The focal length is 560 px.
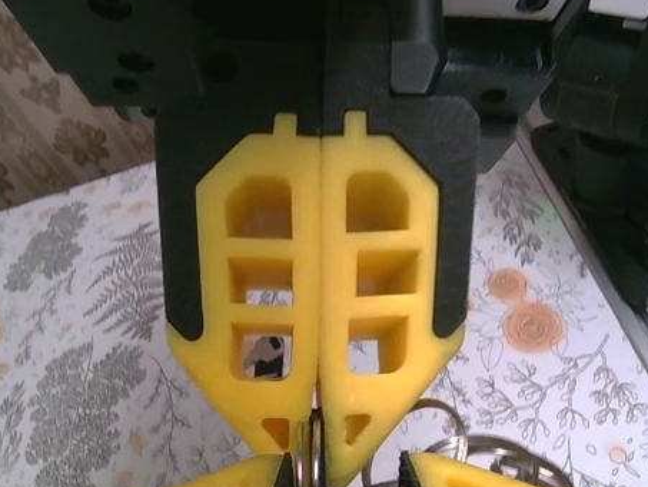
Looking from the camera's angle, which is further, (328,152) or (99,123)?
(99,123)

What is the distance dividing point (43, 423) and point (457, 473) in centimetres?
45.0

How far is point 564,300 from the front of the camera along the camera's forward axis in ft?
1.24

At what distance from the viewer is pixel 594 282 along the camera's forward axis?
37.8 cm

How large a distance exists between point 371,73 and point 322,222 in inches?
1.01

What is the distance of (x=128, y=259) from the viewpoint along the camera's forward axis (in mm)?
552

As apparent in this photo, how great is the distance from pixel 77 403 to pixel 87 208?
0.869 feet

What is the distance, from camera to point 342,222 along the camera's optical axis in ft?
0.30

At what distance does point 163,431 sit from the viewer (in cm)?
40.1

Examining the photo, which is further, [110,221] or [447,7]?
[110,221]

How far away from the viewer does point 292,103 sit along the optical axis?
0.10m

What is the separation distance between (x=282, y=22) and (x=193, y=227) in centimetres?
3.8

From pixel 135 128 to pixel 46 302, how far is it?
0.26 meters

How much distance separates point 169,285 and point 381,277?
0.123ft

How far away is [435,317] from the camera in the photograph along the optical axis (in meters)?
0.10

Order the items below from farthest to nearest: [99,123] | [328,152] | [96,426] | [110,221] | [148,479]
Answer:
1. [99,123]
2. [110,221]
3. [96,426]
4. [148,479]
5. [328,152]

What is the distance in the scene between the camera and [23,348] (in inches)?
20.04

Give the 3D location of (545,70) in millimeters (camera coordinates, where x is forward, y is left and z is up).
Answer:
(117, -46, 36)

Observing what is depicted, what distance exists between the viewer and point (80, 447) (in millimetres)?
413

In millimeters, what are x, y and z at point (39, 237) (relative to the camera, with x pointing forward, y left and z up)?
(629, 318, 7)

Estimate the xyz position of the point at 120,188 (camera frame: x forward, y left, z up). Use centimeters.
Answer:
(64.6, 23.2, 6.2)

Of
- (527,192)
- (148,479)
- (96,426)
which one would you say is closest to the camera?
(148,479)

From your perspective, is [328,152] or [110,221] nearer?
[328,152]
